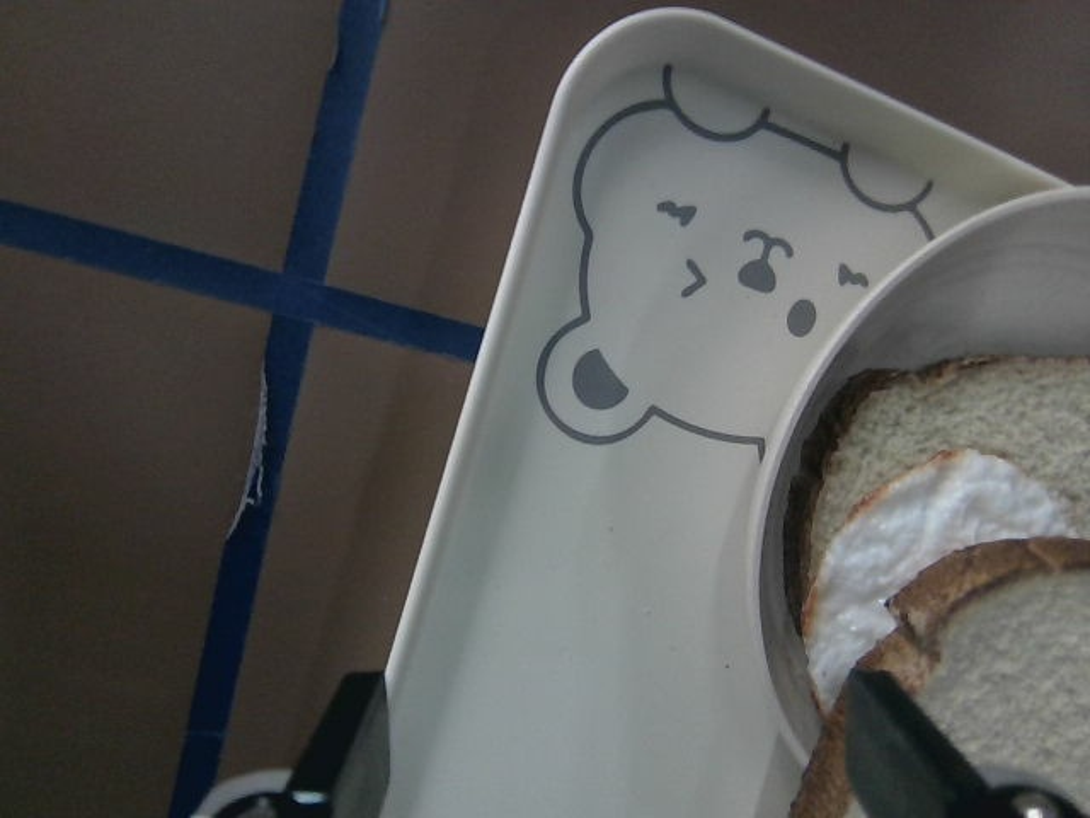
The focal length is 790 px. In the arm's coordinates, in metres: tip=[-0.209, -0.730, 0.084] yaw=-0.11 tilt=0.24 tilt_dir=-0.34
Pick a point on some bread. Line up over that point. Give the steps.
Bread: pixel (990, 643)
Going straight down, the gripper lands at: (546, 590)
Error right in the picture ≈ 0.098 m
Error up in the picture ≈ -0.003 m
Picture right, in the arm's axes = (cos(yaw), sin(yaw)) = (cos(-0.11), sin(-0.11)) = (0.994, -0.110)
Picture up, in the arm's axes = (-sin(yaw), cos(yaw)) = (0.110, 0.994)
Move = error right * picture right + error up * picture up = 0.098 * (0.994, -0.110) + (-0.003) * (0.110, 0.994) = (0.097, -0.014) m
Target = tip + move = (-0.209, -0.730) + (0.097, -0.014) = (-0.112, -0.744) m
Length of the move = sqrt(0.097^2 + (-0.014)^2) = 0.098 m
Lined up before the move (within 0.02 m)? 0.098 >= 0.02, so no
